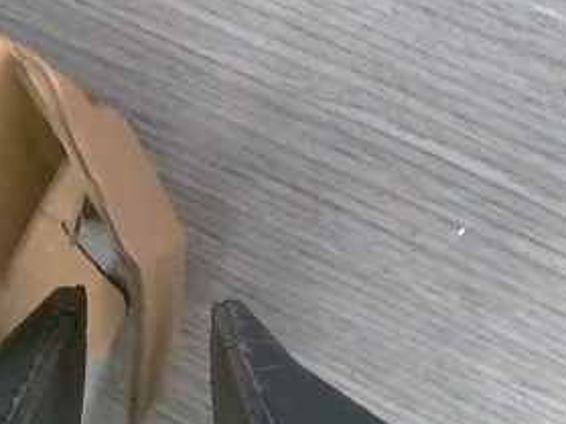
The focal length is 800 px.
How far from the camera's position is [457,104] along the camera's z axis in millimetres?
176

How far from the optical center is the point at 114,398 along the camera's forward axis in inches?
6.79

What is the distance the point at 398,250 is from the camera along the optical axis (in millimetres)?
174

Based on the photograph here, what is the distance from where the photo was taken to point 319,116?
0.576 feet

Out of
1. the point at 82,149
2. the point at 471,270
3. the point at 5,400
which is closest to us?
the point at 5,400

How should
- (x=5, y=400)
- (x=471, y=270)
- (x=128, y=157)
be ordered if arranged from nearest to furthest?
(x=5, y=400) < (x=128, y=157) < (x=471, y=270)

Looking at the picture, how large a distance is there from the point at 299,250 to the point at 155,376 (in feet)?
0.14

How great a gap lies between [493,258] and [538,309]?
14 mm

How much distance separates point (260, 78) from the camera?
0.18 metres

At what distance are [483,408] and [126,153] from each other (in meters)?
0.09

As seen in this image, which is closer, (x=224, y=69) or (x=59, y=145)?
(x=59, y=145)

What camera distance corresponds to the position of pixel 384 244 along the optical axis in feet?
0.57

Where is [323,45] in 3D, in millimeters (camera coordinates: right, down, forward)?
(8, -36, 176)

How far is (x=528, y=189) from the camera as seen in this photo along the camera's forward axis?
175mm

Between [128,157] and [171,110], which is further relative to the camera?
[171,110]

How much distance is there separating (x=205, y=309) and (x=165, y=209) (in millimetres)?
24

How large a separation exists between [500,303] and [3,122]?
11.0 cm

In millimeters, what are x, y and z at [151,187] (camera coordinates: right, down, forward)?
(-27, -5, 160)

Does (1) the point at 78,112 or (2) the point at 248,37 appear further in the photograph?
(2) the point at 248,37

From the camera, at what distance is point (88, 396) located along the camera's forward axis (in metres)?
0.17

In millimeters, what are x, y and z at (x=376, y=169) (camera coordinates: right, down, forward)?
(19, -9, 175)

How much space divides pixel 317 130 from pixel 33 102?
73 millimetres

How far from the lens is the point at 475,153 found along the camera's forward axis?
0.575 ft
